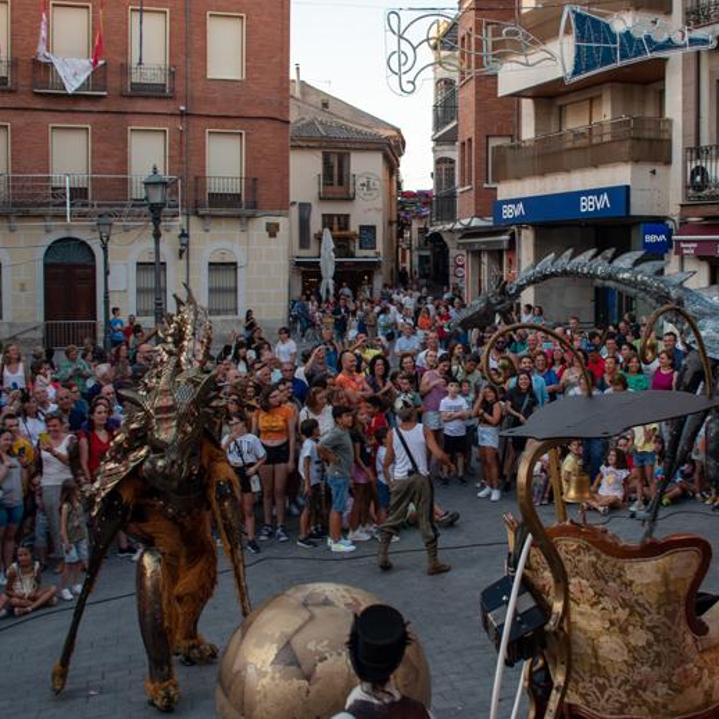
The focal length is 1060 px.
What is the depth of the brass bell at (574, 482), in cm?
705.9
